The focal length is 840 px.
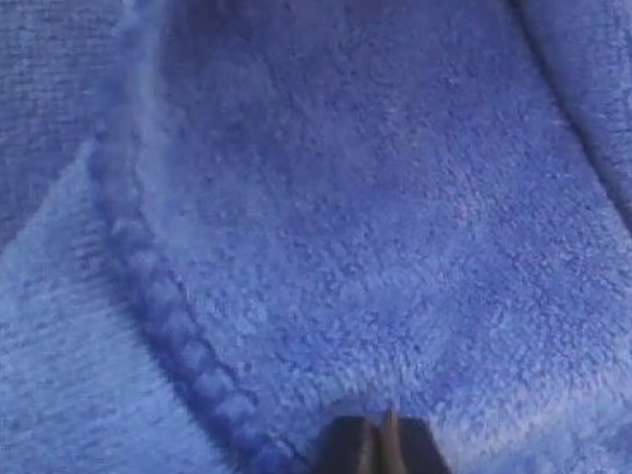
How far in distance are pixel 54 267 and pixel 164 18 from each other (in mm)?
37

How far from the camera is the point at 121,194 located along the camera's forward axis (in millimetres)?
112

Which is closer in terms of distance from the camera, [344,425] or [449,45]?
[344,425]

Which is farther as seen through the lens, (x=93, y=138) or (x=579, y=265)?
(x=579, y=265)

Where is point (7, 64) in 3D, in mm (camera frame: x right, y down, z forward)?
(-39, -22, 111)

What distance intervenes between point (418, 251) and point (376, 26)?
1.50 inches

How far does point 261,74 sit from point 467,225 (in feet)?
0.146

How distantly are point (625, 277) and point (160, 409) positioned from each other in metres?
0.089

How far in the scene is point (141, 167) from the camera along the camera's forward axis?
0.114 meters

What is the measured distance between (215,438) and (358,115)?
5.7cm

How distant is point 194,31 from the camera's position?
0.121 meters

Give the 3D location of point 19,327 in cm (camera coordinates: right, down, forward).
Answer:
(-3.6, 1.1, 10.6)

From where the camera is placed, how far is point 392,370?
12.8cm

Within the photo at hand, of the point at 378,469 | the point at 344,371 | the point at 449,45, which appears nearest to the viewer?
the point at 378,469

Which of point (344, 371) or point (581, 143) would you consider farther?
point (581, 143)

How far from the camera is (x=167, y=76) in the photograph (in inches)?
4.67

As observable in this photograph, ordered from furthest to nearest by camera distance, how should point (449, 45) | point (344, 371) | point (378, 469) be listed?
1. point (449, 45)
2. point (344, 371)
3. point (378, 469)

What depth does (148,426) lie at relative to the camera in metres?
0.108

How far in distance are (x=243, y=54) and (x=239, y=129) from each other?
0.011 meters

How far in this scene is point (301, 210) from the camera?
12.9 cm

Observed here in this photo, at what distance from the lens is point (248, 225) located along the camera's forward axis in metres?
0.123

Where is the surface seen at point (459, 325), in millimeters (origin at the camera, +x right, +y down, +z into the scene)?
(23, 14, 137)

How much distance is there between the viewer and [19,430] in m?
0.102
